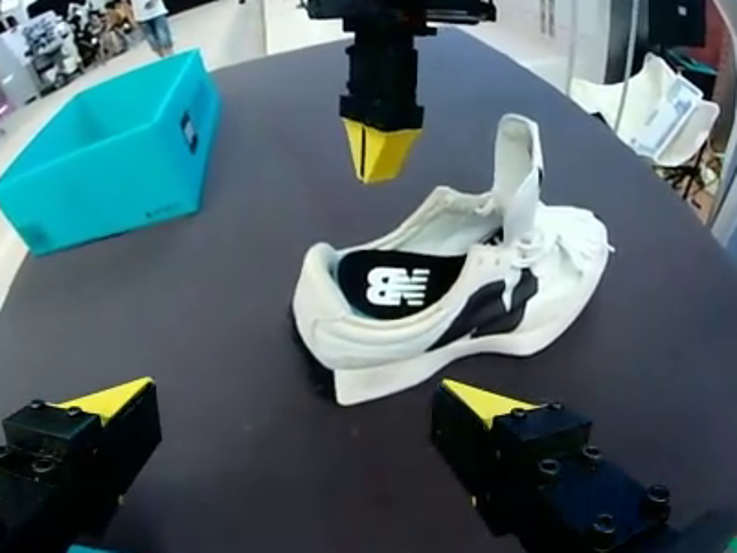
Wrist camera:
the spot at pixel column 0, row 81 depth (cm): 365.3
the spot at pixel column 394, row 22 camera distance (cm): 15.2
nearer to lens (the spot at pixel column 228, row 443 / the spot at pixel column 135, row 100): spot at pixel column 228, row 443
depth of the spot at pixel column 221, row 26 (cm): 460.9
range to the spot at pixel column 484, row 215 (cm): 28.0
sensor-to-spot at pixel column 57, row 118 distance (cm): 50.7
the spot at pixel column 221, row 26 to the spot at pixel column 484, row 215 dist (cm): 607.3
